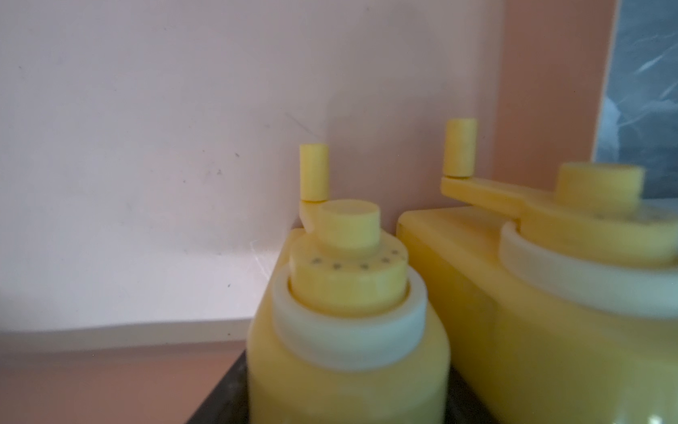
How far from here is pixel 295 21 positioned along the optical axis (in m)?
0.104

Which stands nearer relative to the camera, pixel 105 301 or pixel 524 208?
pixel 524 208

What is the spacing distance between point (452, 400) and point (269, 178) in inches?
3.81

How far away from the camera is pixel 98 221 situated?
0.404ft

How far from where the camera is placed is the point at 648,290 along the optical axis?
4.8cm

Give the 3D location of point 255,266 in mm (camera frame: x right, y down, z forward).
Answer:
(-40, 24, 131)

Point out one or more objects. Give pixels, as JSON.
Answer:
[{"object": "yellow sharpener", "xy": [347, 339]}]

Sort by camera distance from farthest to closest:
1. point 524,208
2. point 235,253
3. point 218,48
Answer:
point 235,253 > point 218,48 > point 524,208

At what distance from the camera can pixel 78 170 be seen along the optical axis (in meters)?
0.117

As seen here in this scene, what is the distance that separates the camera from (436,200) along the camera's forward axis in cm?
12.5

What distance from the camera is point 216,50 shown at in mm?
106

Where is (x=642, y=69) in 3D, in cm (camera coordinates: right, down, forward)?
(13.4, -5.9, 11.5)

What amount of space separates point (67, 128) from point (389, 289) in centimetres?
14.3

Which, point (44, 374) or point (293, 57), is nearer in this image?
point (293, 57)

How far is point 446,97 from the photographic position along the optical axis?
11.3cm

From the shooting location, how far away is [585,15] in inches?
3.05

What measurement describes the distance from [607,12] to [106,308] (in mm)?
220
